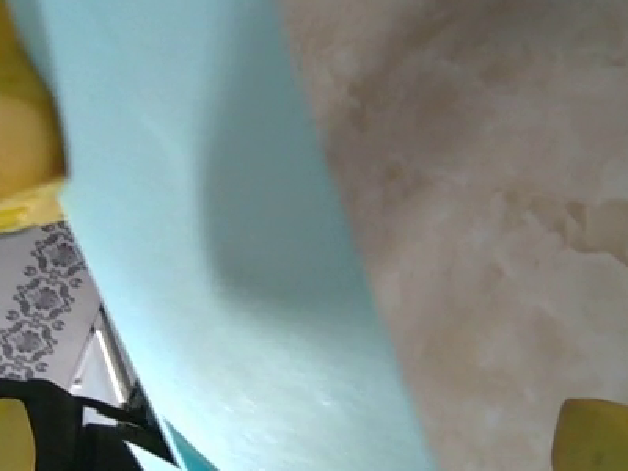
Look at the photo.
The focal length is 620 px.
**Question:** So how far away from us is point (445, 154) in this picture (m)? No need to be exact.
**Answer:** 0.35 m.

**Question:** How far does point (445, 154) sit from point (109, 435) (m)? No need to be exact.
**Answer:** 0.34 m.

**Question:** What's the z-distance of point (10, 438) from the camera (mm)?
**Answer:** 88 mm.

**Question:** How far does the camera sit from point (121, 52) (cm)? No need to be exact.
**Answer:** 7 cm.

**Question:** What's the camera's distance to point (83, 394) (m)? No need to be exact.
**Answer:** 0.73 m.

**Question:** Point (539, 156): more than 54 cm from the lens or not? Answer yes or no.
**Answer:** No.

